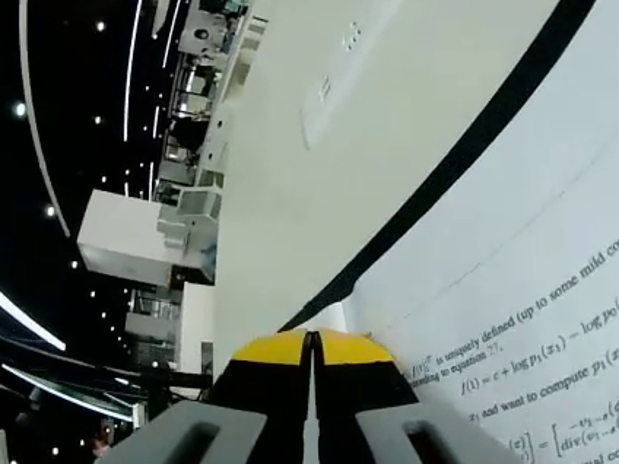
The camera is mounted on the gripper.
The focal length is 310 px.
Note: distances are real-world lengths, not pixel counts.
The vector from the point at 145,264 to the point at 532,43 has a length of 470.2 centimeters.
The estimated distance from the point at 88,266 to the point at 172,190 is 198.6 centimeters.
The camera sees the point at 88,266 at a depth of 409.6 centimeters.
